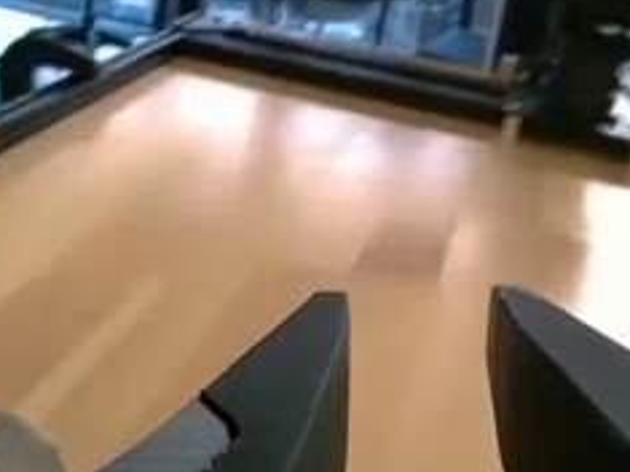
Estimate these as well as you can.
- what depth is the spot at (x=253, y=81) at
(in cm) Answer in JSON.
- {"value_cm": 76.9}
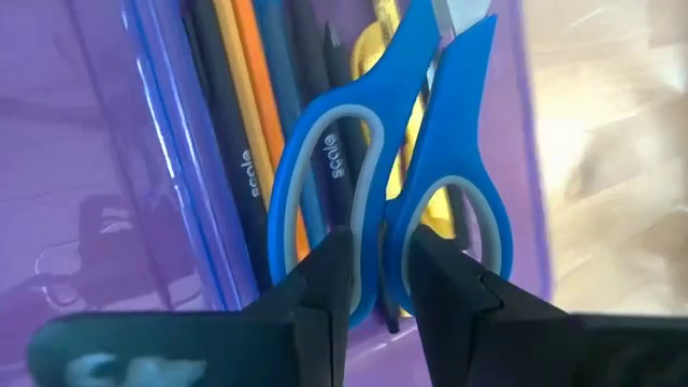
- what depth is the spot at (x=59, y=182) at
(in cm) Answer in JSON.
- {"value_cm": 10.7}
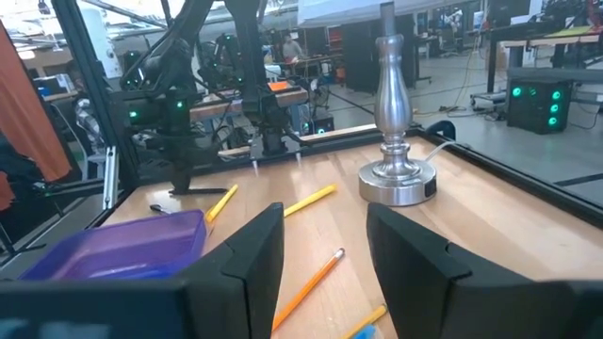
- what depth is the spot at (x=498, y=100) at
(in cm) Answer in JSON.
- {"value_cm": 350.7}
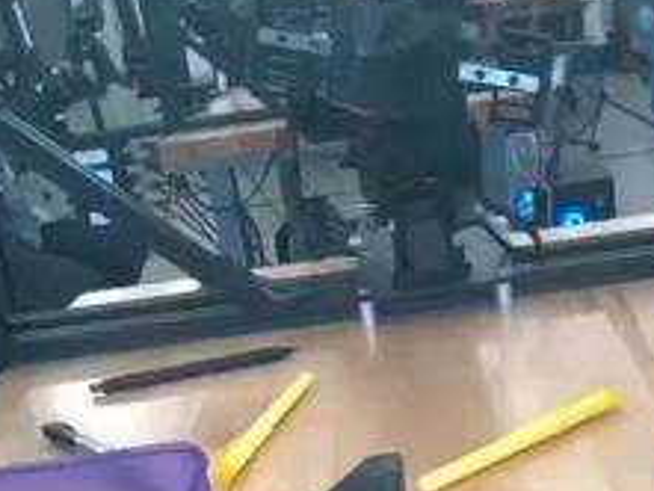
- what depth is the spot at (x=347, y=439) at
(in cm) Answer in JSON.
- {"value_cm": 54.3}
